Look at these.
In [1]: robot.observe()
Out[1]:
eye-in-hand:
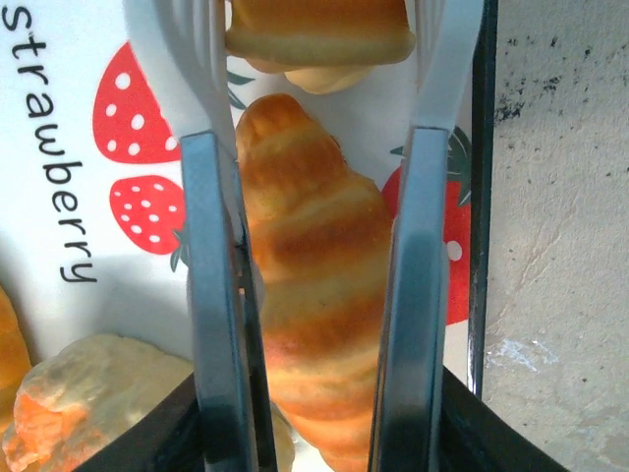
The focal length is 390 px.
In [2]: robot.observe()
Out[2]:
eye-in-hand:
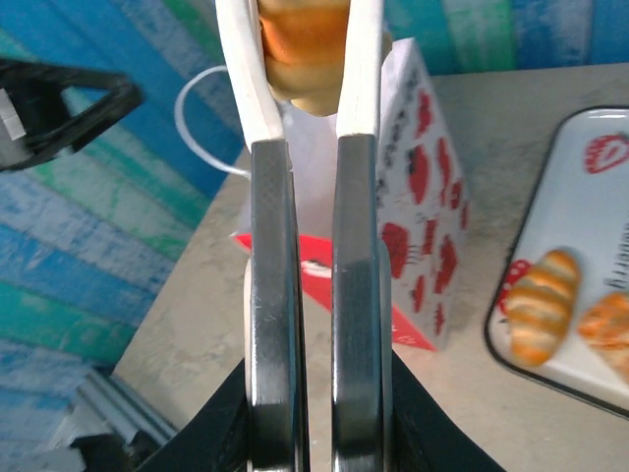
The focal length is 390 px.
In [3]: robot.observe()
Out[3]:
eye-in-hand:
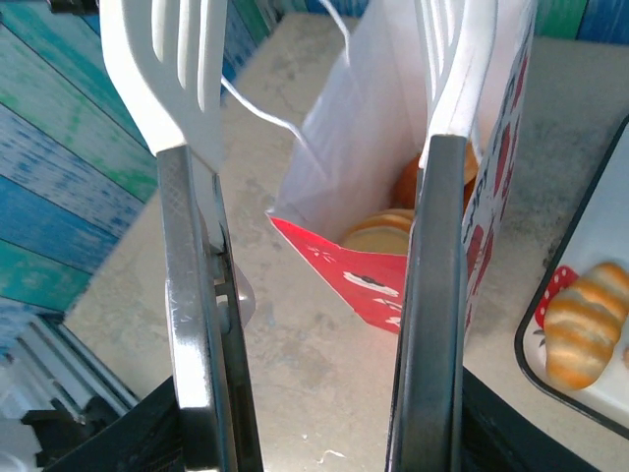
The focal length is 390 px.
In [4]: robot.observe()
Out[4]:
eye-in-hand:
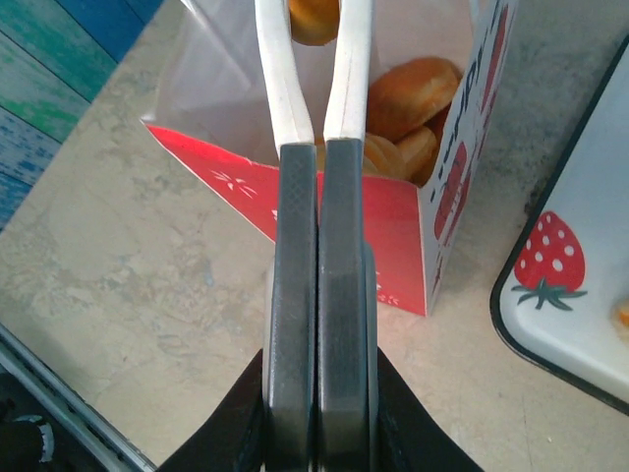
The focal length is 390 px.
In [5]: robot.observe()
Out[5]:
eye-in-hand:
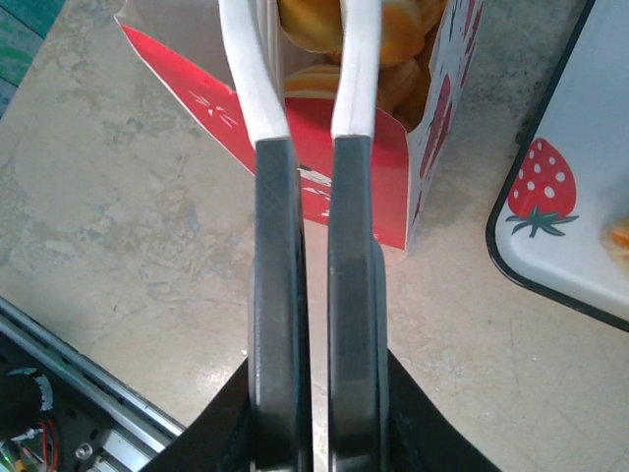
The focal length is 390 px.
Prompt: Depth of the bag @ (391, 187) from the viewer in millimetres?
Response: 184

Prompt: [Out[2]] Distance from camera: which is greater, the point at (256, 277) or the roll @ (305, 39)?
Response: roll @ (305, 39)

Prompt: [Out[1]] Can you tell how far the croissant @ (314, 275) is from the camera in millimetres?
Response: 108

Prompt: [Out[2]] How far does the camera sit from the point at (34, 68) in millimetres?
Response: 227

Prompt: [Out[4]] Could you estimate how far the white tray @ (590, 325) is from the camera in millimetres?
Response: 310

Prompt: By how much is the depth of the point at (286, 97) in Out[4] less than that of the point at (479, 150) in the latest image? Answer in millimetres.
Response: 263

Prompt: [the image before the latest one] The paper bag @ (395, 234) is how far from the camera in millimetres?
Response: 155

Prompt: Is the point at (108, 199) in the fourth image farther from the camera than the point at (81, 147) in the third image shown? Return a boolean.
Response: False

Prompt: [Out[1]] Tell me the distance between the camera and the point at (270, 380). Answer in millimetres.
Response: 114

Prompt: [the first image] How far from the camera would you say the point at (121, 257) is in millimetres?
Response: 161

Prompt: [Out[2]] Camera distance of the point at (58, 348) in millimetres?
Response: 699

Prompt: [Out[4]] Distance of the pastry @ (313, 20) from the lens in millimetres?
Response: 115

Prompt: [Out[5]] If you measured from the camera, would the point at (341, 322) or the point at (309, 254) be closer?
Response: point at (341, 322)

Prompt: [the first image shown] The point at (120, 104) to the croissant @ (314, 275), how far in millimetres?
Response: 102

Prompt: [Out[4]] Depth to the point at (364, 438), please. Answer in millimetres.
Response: 65

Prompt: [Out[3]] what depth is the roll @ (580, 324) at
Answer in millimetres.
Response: 346

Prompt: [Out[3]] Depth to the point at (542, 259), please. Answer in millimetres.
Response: 418

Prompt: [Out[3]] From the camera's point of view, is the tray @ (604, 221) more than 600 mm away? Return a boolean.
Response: False

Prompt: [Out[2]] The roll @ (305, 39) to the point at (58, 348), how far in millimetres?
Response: 793

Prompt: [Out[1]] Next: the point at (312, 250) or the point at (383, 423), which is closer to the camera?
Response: point at (383, 423)

